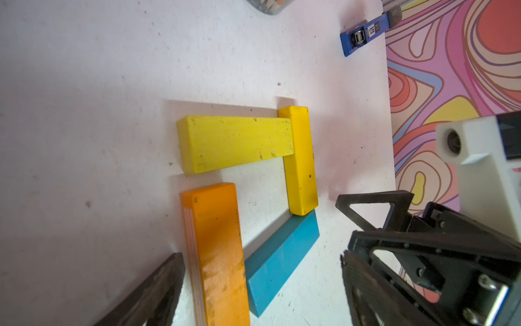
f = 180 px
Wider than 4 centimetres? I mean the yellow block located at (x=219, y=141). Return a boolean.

false

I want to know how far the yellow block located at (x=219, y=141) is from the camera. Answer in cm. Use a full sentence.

The distance from the camera to the yellow block located at (x=219, y=141) is 10 centimetres.

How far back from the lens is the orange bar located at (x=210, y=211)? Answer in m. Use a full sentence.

Seen from the camera, the orange bar located at (x=210, y=211) lies at a depth of 0.10 metres.

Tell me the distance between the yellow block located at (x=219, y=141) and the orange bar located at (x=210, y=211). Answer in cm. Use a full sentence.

The Euclidean distance from the yellow block located at (x=219, y=141) to the orange bar located at (x=210, y=211) measures 4 centimetres.

